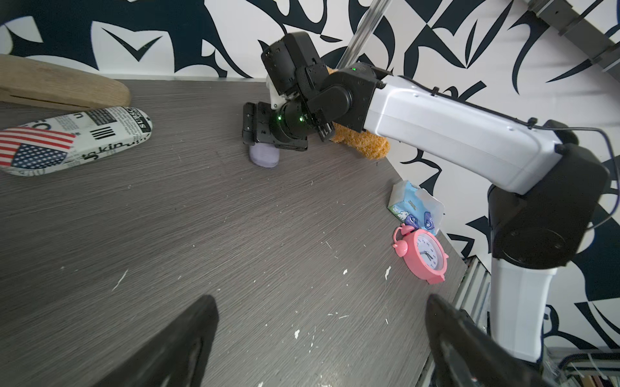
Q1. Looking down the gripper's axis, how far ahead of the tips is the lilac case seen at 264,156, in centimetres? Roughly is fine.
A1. 36cm.

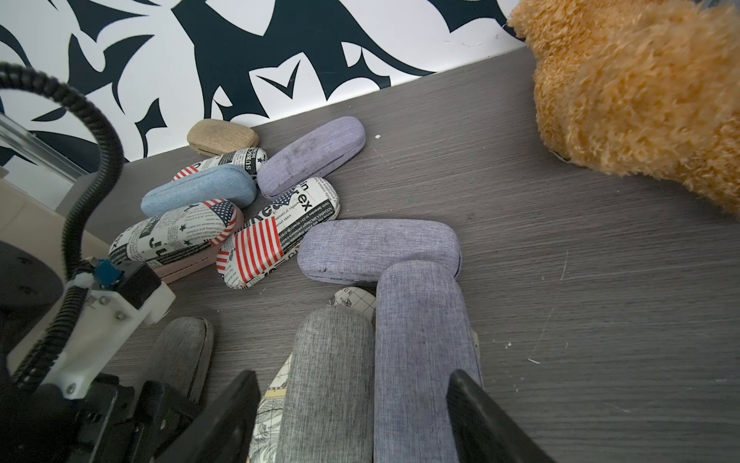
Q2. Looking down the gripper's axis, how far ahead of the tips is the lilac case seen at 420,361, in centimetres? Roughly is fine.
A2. 4cm.

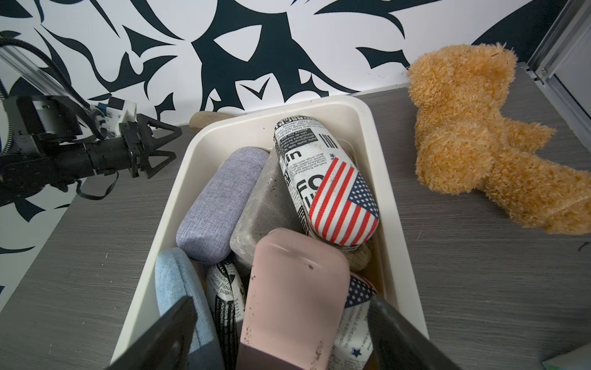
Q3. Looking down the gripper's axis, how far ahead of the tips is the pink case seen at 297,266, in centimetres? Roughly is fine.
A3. 4cm.

